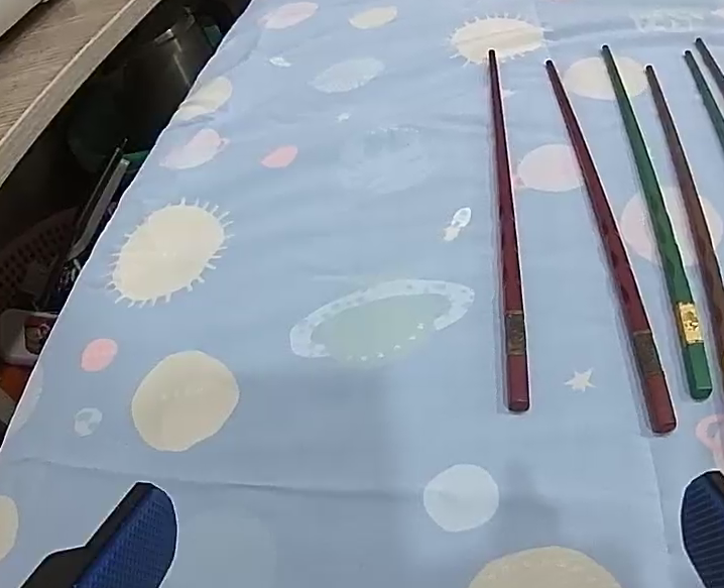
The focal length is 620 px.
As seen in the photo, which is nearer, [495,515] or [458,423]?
[495,515]

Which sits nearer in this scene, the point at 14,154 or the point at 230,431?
the point at 230,431

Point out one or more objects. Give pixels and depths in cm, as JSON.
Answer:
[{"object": "chopsticks", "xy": [708, 254], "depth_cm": 22.7}, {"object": "tablecloth", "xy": [320, 209], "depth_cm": 30.0}]

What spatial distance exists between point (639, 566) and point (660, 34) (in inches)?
12.91

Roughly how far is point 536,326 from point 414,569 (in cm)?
10.3

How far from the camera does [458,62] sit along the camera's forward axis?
14.22 inches

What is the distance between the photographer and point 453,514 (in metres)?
0.193

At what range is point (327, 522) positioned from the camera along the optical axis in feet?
0.658

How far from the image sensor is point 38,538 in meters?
0.218

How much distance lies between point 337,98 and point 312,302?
15.6cm

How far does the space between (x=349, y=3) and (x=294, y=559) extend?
40.9cm

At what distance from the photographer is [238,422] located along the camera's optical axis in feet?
0.770

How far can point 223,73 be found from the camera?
1.389 feet

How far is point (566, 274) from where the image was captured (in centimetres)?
24.3

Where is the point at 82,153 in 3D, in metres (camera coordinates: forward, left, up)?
(0.725, 0.361, 0.178)

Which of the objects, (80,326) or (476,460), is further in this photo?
(80,326)

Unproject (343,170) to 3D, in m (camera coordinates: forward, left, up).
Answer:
(0.315, 0.010, 0.063)

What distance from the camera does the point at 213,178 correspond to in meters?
0.338
